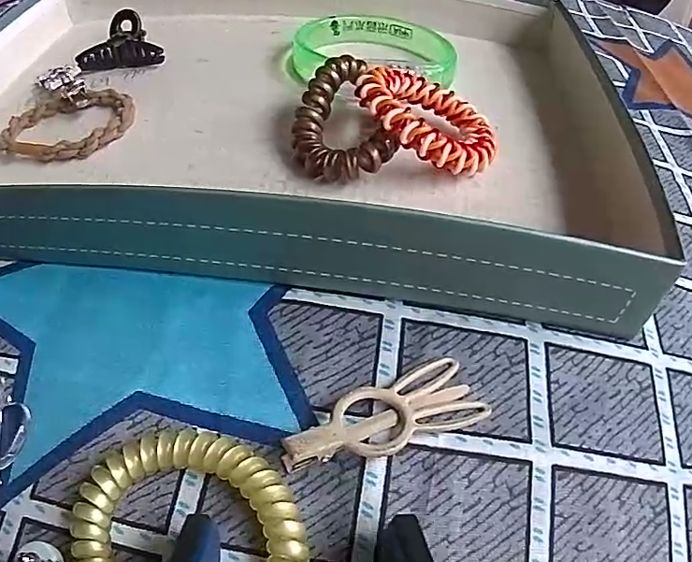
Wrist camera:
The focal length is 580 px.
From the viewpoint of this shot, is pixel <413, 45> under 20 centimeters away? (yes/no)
no

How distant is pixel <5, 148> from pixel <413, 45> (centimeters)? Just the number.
19.9

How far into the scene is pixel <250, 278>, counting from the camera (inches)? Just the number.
6.7

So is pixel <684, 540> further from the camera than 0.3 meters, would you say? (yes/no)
no

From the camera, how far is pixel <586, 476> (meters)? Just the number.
0.137

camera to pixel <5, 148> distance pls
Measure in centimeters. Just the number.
20.6

